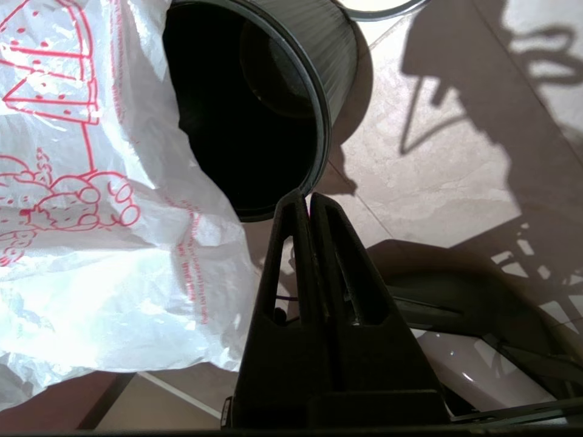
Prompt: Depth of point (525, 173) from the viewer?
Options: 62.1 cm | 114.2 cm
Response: 62.1 cm

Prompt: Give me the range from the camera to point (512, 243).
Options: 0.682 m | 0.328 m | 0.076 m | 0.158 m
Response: 0.682 m

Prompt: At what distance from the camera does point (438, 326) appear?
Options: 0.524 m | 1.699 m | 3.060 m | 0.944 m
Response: 0.524 m

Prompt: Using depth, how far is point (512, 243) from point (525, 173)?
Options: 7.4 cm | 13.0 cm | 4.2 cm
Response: 13.0 cm

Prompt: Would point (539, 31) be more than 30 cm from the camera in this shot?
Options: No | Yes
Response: Yes

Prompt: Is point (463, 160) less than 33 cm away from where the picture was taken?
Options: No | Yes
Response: No

